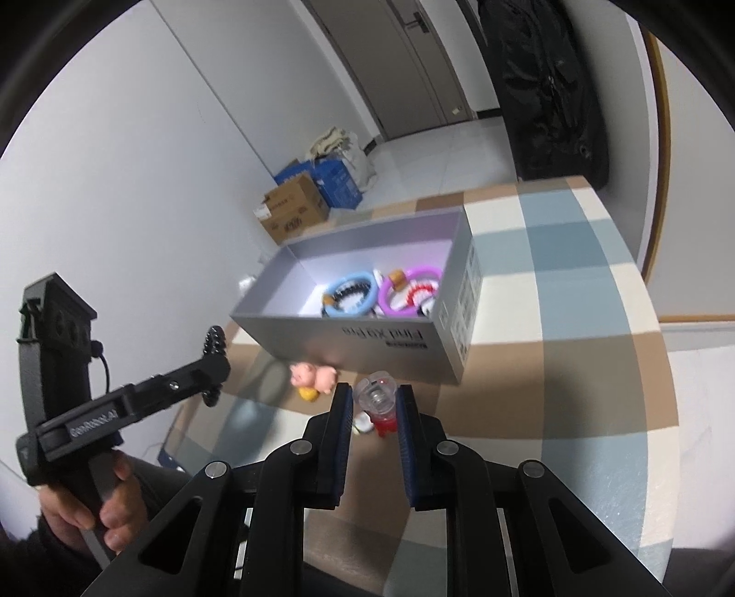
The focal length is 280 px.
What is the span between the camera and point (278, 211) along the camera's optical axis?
3.641ft

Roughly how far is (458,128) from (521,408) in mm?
2391

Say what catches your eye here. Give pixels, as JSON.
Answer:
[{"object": "small clear-and-red trinket", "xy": [379, 404]}]

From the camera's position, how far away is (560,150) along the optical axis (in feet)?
1.02

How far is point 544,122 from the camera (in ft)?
0.98

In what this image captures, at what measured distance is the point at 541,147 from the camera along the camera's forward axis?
340 millimetres

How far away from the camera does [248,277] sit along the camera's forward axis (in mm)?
1154

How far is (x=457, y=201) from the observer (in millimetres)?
303

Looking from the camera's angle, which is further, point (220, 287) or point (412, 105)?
point (412, 105)

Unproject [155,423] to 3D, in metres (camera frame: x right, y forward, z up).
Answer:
(-0.791, 0.738, -0.373)

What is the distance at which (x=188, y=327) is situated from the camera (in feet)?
3.01

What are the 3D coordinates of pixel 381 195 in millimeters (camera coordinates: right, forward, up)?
(34, 1444, 673)

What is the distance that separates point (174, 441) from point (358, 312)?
0.26 m

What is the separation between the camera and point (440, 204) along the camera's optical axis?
31.3 cm

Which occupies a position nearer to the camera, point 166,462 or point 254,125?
point 166,462

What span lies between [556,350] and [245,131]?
5.083 feet

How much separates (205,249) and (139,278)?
0.31 meters

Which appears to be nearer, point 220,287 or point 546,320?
point 546,320
